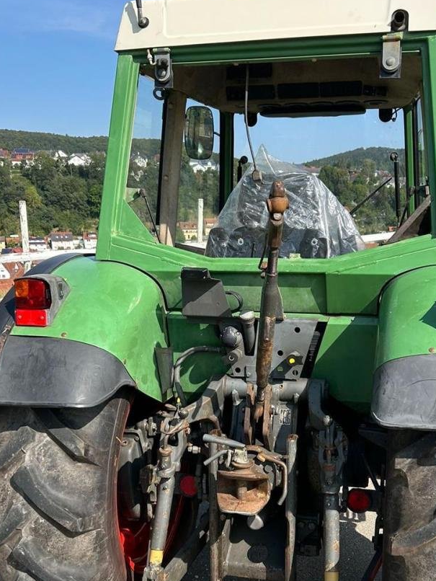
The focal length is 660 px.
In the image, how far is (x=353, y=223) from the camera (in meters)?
3.29

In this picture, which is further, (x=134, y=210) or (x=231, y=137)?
(x=231, y=137)

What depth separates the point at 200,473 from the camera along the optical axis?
2.71m

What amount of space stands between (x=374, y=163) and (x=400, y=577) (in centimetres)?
214

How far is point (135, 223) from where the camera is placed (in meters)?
3.08

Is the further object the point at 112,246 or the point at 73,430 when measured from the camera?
the point at 112,246

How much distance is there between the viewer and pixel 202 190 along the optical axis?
3.83m

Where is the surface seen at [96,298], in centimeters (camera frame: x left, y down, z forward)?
(47, 4, 260)

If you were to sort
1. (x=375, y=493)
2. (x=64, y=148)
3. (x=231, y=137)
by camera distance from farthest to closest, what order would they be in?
(x=64, y=148), (x=231, y=137), (x=375, y=493)

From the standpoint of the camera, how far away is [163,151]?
348cm

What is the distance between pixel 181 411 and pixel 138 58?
1.57m

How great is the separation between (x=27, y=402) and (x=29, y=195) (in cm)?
3102

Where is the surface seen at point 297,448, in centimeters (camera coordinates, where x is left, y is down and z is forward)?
(-31, 61, 249)

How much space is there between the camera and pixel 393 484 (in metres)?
2.14

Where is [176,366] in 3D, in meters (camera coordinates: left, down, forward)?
(0.19, 0.34, 2.92)

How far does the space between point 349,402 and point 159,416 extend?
845 mm

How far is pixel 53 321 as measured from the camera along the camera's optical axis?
2490 millimetres

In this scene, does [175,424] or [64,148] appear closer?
[175,424]

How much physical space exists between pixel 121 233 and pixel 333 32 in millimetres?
1226

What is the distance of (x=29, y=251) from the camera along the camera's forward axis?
40.2ft

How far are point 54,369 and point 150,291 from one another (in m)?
0.62

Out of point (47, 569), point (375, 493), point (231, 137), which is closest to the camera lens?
point (47, 569)

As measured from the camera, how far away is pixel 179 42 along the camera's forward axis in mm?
2862
